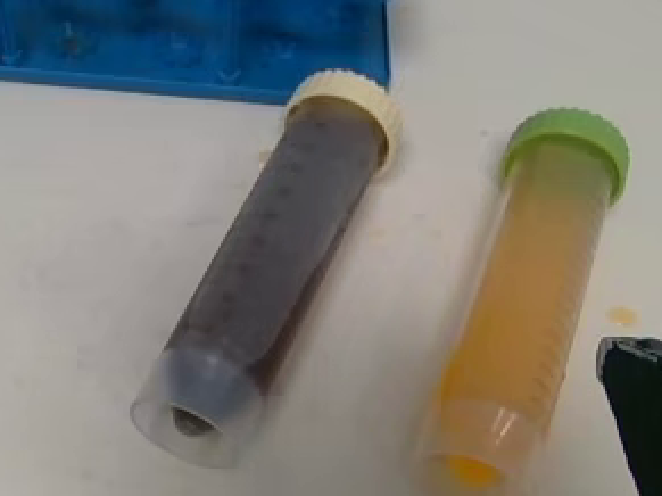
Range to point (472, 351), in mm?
About 226 millimeters from the camera.
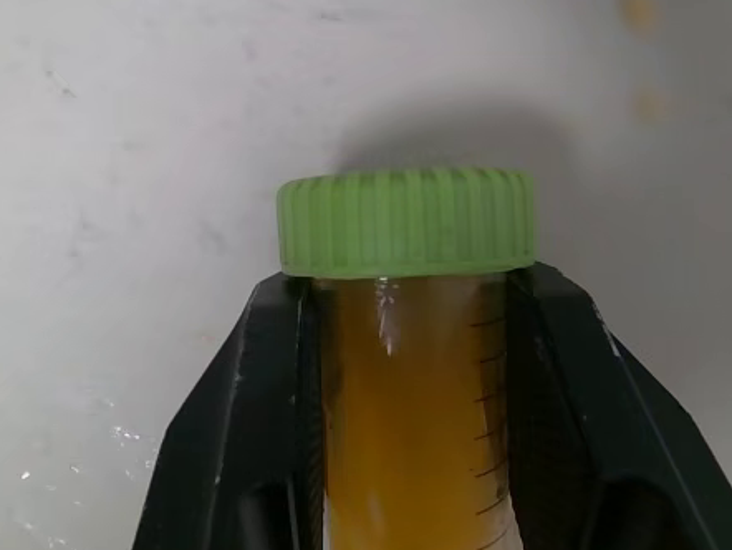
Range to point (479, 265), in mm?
About 78 millimeters from the camera.
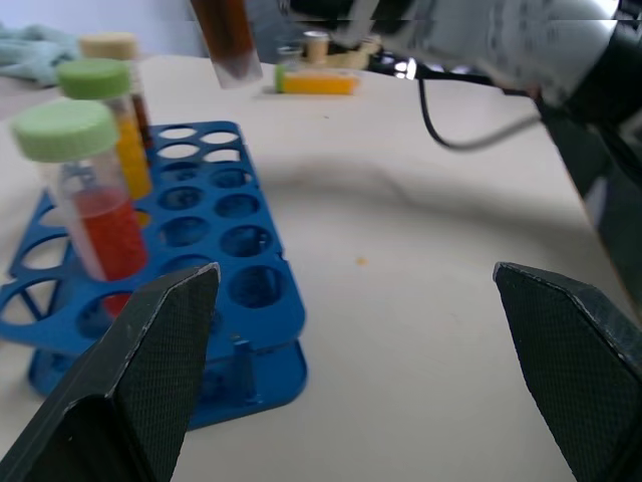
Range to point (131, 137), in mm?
About 222 millimeters from the camera.
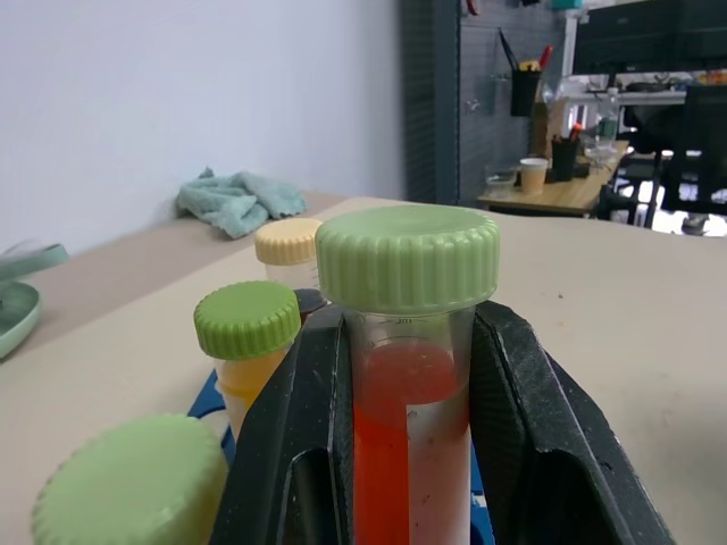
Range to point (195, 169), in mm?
About 689 millimeters from the camera.
